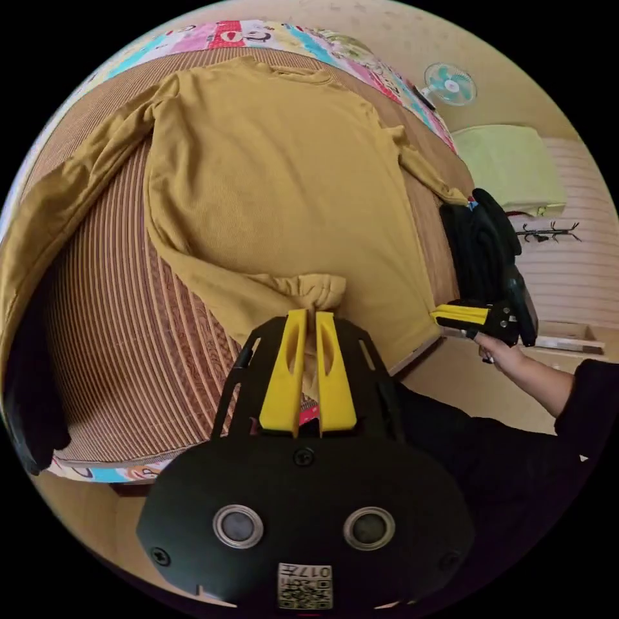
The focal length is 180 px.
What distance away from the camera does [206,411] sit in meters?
0.199

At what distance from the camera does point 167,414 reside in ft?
0.584

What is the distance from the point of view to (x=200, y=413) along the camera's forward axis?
0.641 ft

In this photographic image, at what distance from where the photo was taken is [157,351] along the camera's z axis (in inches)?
6.86
